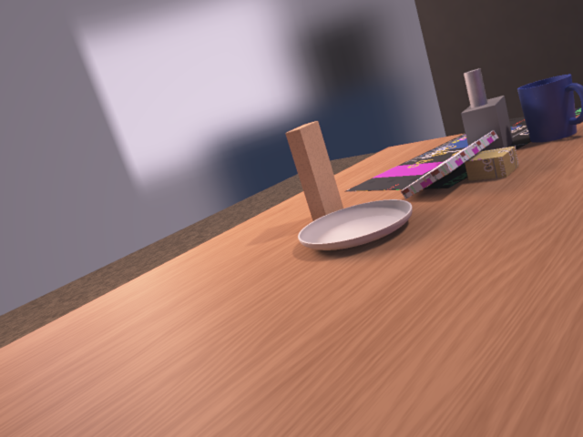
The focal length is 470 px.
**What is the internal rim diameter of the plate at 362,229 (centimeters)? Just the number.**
14

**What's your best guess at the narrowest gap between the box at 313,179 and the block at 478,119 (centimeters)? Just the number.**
22

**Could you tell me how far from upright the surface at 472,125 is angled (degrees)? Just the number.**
0

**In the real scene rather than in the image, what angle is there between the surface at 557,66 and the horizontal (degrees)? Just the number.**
90

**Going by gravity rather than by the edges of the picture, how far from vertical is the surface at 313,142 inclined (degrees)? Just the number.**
0

